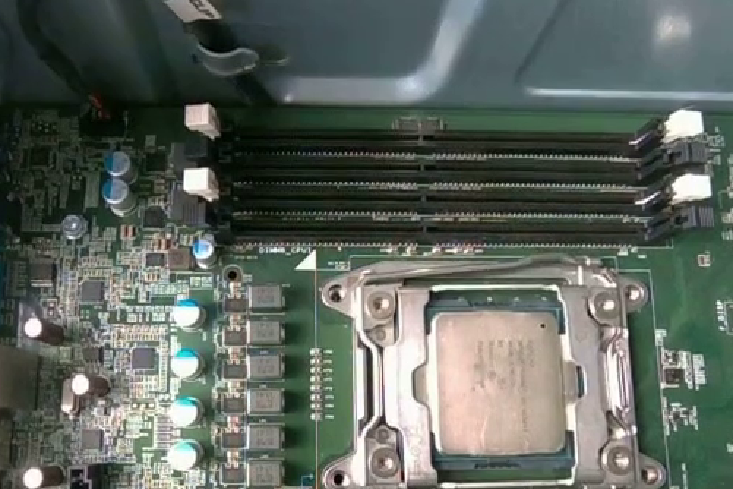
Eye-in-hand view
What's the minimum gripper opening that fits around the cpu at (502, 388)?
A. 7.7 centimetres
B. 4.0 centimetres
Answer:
B.
